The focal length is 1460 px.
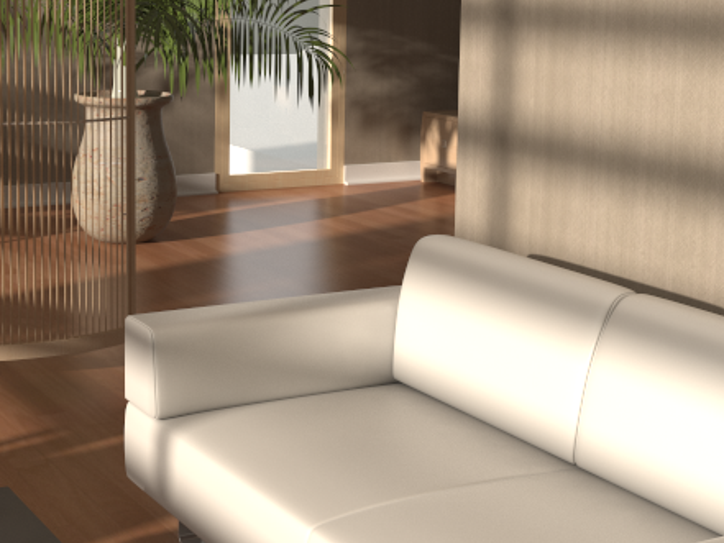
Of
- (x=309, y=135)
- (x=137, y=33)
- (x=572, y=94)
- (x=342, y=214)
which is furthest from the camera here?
(x=309, y=135)

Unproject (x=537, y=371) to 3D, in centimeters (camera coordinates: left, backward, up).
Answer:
(-36, -303, -20)

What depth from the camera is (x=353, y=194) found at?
8807mm

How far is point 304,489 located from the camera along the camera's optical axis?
2.79 metres

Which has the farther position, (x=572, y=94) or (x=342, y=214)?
(x=342, y=214)

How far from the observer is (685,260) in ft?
10.9

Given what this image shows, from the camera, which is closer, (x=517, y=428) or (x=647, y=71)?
(x=517, y=428)

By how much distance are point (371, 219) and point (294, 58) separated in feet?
4.74

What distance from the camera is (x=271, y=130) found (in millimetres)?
8894

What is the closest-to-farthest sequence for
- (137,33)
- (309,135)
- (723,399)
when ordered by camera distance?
(723,399)
(137,33)
(309,135)

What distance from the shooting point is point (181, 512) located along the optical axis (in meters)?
3.12

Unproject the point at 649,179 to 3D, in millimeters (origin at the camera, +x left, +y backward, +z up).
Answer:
(-672, -3407, 216)

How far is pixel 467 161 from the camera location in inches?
159

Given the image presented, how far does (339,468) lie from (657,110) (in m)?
1.15

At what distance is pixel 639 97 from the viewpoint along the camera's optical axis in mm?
3406

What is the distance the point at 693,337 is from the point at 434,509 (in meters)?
0.57

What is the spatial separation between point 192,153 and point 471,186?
4.81 metres

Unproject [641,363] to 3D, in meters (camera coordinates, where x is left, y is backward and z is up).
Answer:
(-0.53, -2.79, -0.17)

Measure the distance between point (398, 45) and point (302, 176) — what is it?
3.46 feet

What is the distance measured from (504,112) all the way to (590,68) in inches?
14.7

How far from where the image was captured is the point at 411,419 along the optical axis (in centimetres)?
320

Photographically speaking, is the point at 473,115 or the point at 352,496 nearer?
the point at 352,496

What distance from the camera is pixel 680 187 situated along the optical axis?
332 cm
